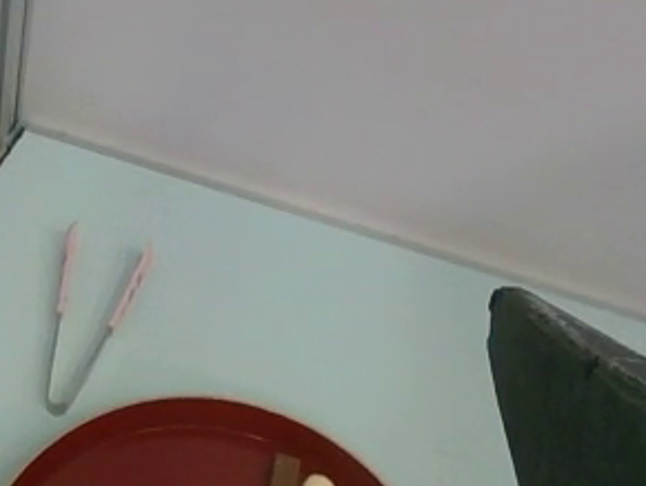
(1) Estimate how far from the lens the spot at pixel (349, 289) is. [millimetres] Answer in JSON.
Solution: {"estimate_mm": 796}
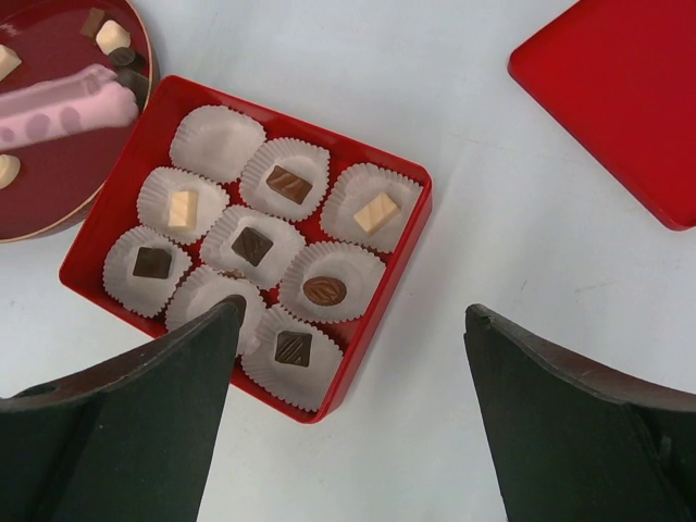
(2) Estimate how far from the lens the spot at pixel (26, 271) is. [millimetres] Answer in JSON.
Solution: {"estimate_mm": 423}
